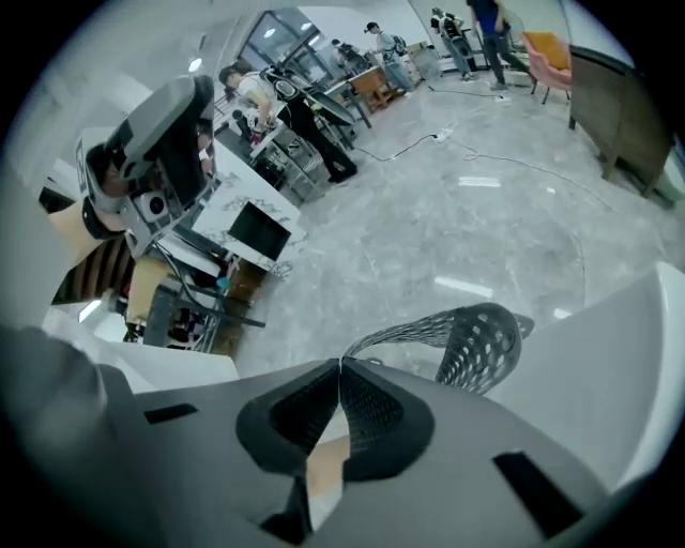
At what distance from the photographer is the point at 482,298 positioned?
54.4 cm

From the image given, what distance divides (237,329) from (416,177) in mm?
2099

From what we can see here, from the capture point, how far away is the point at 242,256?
103.3cm

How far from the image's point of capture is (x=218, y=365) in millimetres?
1090

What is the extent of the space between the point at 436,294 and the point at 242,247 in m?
1.21

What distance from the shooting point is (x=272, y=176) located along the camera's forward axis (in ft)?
5.33

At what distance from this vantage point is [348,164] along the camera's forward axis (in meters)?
1.42

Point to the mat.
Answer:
[472,337]

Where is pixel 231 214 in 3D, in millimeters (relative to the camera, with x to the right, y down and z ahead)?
(-730, -422, 910)

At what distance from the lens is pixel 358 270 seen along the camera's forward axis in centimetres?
95.3

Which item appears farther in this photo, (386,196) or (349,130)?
(349,130)

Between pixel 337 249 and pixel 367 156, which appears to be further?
pixel 367 156

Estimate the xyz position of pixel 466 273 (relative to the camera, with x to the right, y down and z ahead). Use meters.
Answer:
(0.557, -0.020, 0.618)

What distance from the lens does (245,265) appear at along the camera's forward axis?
1.39 m

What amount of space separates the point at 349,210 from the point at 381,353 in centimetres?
107.3

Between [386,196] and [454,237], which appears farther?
[386,196]

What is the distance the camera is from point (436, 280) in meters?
0.68

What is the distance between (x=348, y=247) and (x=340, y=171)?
97.5 cm
